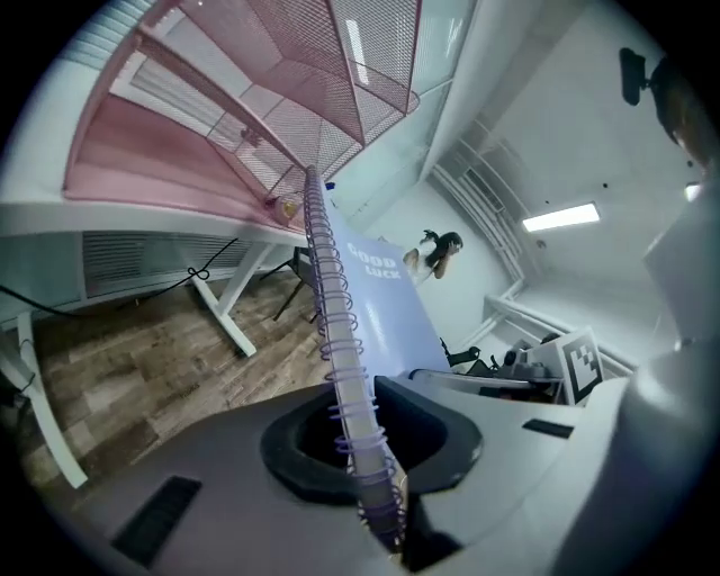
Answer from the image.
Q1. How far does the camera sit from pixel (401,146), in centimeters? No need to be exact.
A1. 134

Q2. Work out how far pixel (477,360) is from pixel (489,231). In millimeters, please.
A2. 2299

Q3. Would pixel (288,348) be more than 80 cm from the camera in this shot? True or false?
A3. true

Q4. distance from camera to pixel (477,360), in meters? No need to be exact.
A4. 2.15

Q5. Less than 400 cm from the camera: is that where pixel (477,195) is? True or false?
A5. true

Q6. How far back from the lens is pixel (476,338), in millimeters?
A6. 2884

